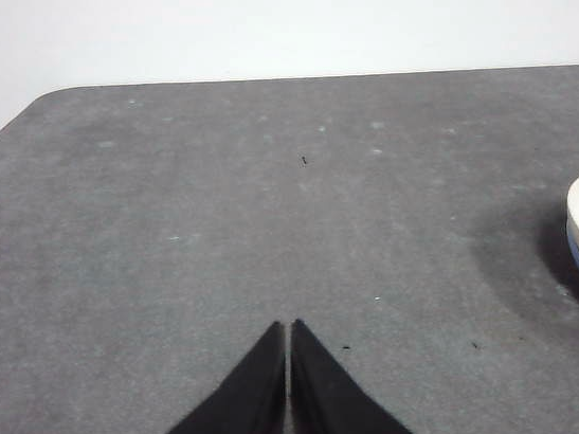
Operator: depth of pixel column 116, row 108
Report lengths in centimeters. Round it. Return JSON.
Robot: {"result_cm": 61}
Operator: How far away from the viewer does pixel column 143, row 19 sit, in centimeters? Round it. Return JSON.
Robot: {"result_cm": 65}
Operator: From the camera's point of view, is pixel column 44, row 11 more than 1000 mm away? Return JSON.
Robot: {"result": false}
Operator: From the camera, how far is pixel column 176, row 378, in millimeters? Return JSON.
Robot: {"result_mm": 258}
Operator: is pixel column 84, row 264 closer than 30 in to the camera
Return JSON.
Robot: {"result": true}
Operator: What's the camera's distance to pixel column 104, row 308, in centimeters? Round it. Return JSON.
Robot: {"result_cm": 30}
